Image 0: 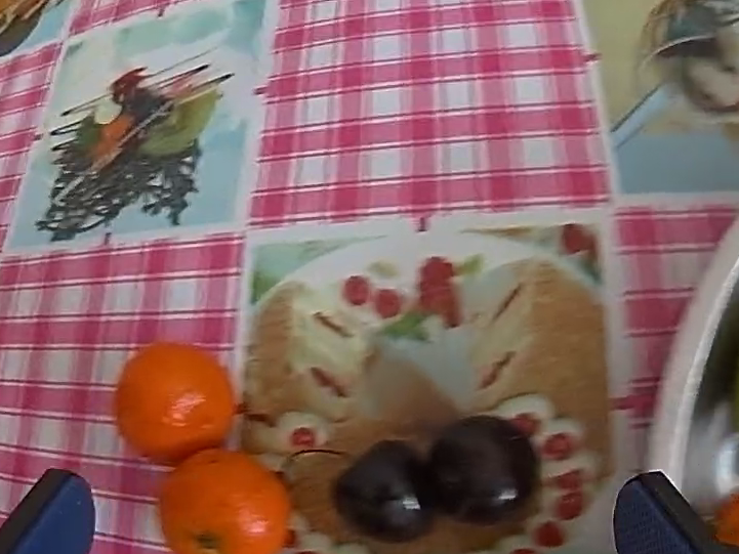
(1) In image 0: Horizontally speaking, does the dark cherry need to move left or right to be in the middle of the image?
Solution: left
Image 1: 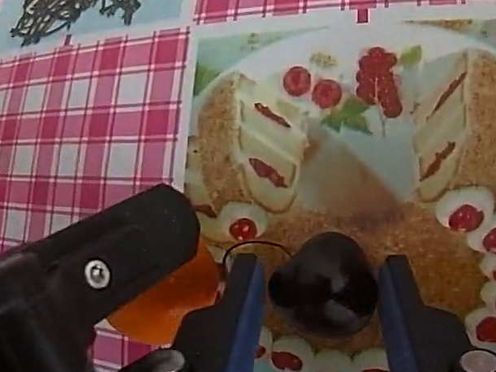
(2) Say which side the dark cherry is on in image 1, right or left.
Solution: right
